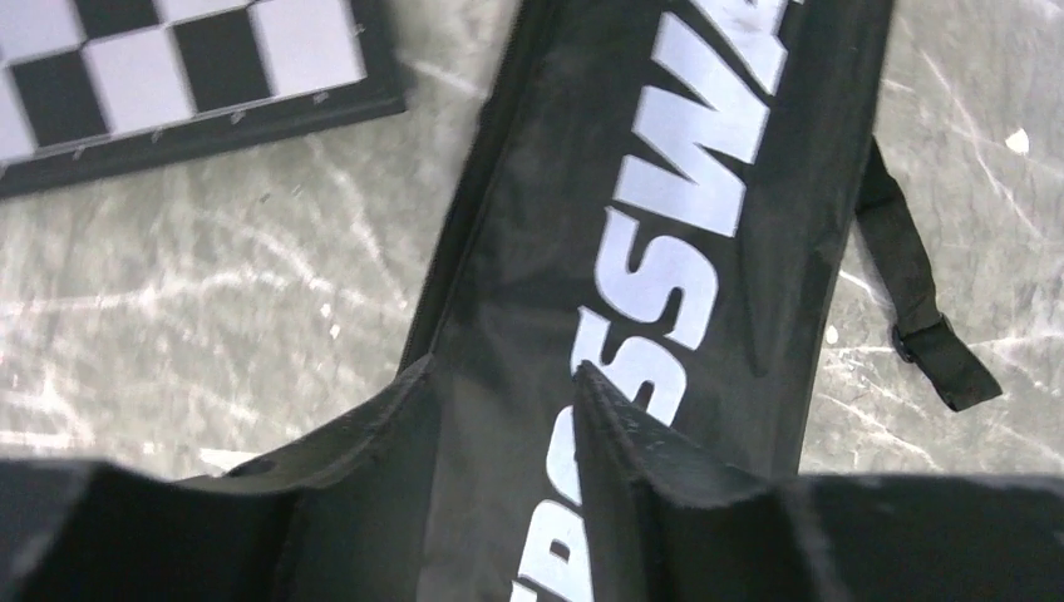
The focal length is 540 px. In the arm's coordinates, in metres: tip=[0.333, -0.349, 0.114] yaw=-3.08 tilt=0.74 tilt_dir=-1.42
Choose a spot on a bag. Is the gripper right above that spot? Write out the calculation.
Bag: at (651, 213)
Going straight down, the gripper lands at: (530, 318)
Error right in the picture ≈ 0.048 m
Error up in the picture ≈ 0.044 m
Picture right, in the arm's axes = (cos(yaw), sin(yaw)) = (cos(-3.08), sin(-3.08)) = (-0.998, -0.062)
Picture up, in the arm's axes = (-sin(yaw), cos(yaw)) = (0.062, -0.998)
Move = error right × picture right + error up × picture up = 0.048 × (-0.998, -0.062) + 0.044 × (0.062, -0.998) = (-0.045, -0.047) m
Target = tip + move = (0.333, -0.349) + (-0.045, -0.047) = (0.288, -0.396) m
Length of the move = √((-0.045)² + (-0.047)²) = 0.065 m
Lined up (within 0.02 m)? 0.065 ≥ 0.02, so no
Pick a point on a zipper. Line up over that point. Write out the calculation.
Zipper: at (522, 55)
Going straight down, the gripper lands at: (530, 318)
Error right in the picture ≈ -0.004 m
Error up in the picture ≈ 0.103 m
Picture right, in the arm's axes = (cos(yaw), sin(yaw)) = (cos(-3.08), sin(-3.08)) = (-0.998, -0.062)
Picture up, in the arm's axes = (-sin(yaw), cos(yaw)) = (0.062, -0.998)
Move = error right × picture right + error up × picture up = -0.004 × (-0.998, -0.062) + 0.103 × (0.062, -0.998) = (0.010, -0.103) m
Target = tip + move = (0.333, -0.349) + (0.010, -0.103) = (0.343, -0.452) m
Length of the move = √(0.010² + (-0.103)²) = 0.103 m
Lined up to begin with (within 0.02 m)? 0.103 ≥ 0.02, so no
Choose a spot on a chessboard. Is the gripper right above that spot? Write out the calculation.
Chessboard: at (149, 82)
Going straight down, the gripper lands at: (530, 318)
Error right in the picture ≈ -0.154 m
Error up in the picture ≈ 0.094 m
Picture right, in the arm's axes = (cos(yaw), sin(yaw)) = (cos(-3.08), sin(-3.08)) = (-0.998, -0.062)
Picture up, in the arm's axes = (-sin(yaw), cos(yaw)) = (0.062, -0.998)
Move = error right × picture right + error up × picture up = -0.154 × (-0.998, -0.062) + 0.094 × (0.062, -0.998) = (0.160, -0.084) m
Target = tip + move = (0.333, -0.349) + (0.160, -0.084) = (0.493, -0.433) m
Length of the move = √(0.160² + (-0.084)²) = 0.181 m
Lined up (within 0.02 m)? 0.181 ≥ 0.02, so no
